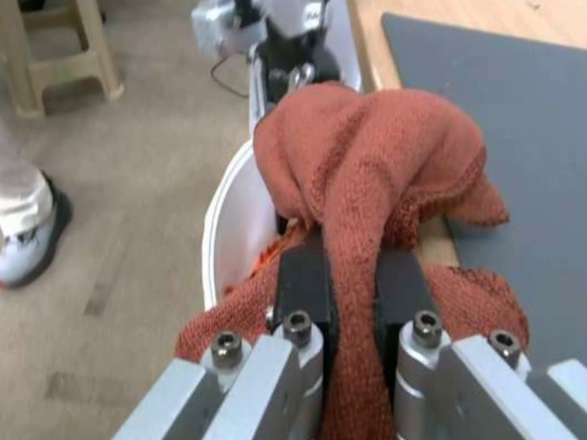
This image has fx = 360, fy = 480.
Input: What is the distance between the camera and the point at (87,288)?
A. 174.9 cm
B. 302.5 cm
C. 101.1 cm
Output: C
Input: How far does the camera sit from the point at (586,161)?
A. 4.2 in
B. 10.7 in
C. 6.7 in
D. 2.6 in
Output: B
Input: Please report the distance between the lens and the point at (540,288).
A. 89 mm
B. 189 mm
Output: B
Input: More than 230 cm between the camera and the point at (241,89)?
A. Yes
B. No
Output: B
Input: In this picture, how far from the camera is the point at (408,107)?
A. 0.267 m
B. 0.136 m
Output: B
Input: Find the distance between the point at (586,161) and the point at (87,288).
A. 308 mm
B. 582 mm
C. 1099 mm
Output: C
